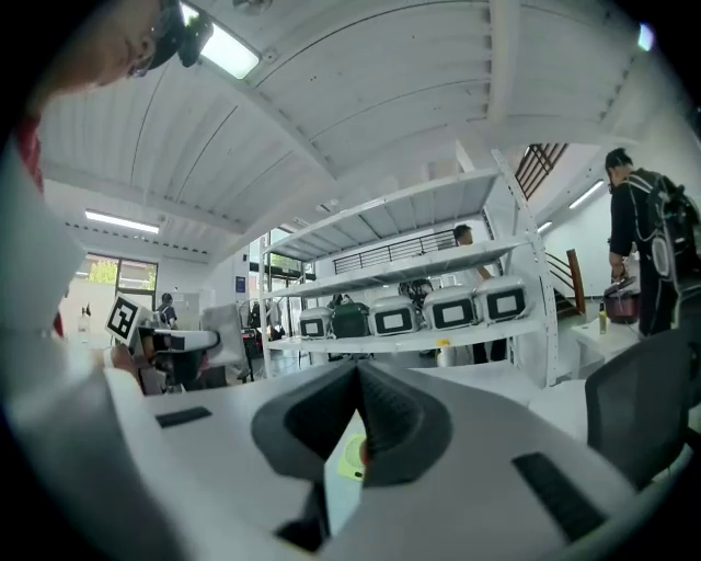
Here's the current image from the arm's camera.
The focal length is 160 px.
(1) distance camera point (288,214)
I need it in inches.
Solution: Close to 88.4 inches.
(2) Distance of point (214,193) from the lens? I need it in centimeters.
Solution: It's about 172.1 centimeters away.
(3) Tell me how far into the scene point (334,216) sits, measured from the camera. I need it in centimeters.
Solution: I'd estimate 110.6 centimeters.
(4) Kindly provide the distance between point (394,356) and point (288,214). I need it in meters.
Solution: ~2.937 meters
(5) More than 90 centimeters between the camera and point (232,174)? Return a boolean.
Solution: True
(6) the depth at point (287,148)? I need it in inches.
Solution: I'd say 56.7 inches.
